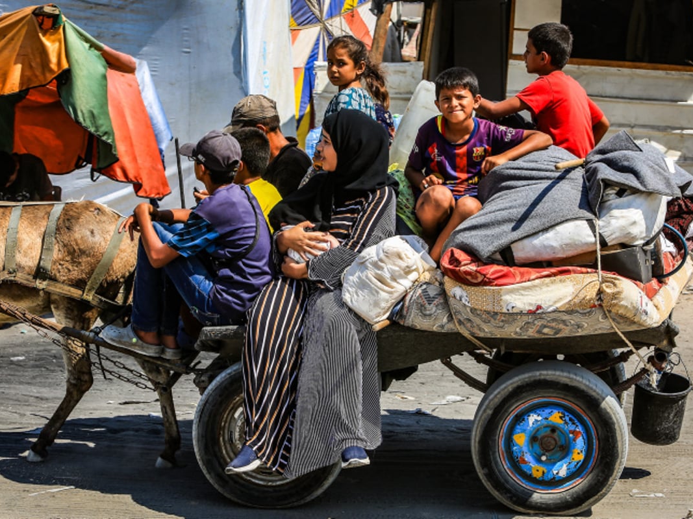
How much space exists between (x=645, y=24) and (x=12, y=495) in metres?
9.75

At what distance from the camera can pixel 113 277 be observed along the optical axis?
213 inches

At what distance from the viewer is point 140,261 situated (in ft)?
15.3

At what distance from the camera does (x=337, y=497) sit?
180 inches

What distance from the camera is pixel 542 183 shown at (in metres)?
4.14

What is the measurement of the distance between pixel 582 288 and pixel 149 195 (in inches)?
159

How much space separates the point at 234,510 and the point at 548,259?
1.95m

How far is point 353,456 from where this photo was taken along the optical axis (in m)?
4.05

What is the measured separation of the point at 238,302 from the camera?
4.38 meters

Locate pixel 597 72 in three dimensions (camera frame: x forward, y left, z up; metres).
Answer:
(11.22, -3.15, 2.35)

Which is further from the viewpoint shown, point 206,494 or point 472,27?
point 472,27

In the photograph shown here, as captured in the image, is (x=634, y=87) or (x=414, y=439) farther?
(x=634, y=87)

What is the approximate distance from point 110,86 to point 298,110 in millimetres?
7148

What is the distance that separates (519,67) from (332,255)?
25.8ft

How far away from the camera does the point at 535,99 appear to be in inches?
189

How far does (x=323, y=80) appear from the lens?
12247 mm

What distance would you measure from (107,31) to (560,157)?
313 inches

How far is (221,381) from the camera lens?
4353mm

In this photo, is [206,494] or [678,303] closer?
[206,494]

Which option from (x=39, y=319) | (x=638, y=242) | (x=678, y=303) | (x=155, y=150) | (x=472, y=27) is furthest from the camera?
(x=472, y=27)

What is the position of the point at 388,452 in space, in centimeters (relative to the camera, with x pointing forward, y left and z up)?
(528, -25, -115)

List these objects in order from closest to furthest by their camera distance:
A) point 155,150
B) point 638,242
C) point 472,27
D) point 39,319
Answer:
point 638,242 → point 39,319 → point 155,150 → point 472,27

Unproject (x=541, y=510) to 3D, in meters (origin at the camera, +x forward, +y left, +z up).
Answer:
(4.19, -0.92, -1.18)
